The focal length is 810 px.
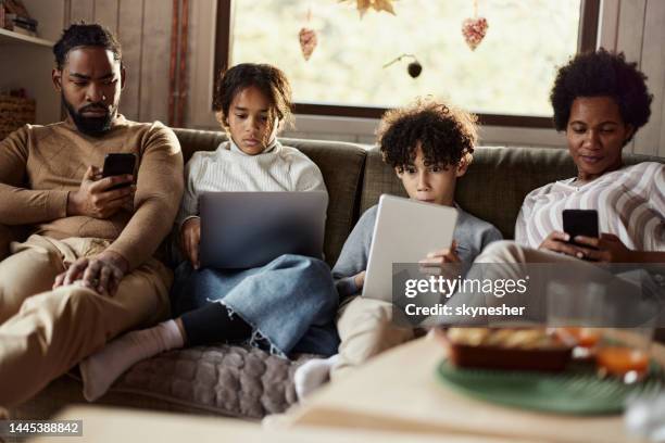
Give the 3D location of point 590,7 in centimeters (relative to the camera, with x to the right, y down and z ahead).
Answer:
(102, -84, 320)

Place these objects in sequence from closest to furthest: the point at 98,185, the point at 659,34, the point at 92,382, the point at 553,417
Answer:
the point at 553,417, the point at 92,382, the point at 98,185, the point at 659,34

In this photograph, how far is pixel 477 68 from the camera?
10.9ft

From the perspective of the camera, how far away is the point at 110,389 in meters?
1.92

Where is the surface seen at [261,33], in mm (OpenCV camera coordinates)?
(-293, -777, 3350)

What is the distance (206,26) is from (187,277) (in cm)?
130

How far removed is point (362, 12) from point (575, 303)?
7.47ft

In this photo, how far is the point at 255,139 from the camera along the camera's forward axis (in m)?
2.55

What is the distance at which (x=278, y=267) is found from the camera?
218cm

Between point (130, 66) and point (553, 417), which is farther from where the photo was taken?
point (130, 66)

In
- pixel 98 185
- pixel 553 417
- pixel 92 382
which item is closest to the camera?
pixel 553 417

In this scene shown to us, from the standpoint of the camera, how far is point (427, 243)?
205cm

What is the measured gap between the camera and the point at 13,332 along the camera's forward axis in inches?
67.4

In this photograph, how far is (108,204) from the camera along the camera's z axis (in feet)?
7.39

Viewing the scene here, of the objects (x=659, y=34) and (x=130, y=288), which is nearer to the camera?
(x=130, y=288)

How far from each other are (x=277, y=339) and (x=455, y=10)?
1814mm

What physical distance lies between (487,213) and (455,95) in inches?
37.9

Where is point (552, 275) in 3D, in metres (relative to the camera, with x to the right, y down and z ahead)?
(0.53, 0.13, 1.95)

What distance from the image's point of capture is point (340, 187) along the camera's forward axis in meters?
2.61

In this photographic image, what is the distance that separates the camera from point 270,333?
2.04 metres

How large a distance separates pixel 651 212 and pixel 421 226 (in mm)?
684

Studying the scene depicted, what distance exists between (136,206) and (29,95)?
1232mm

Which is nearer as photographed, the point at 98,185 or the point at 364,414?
the point at 364,414
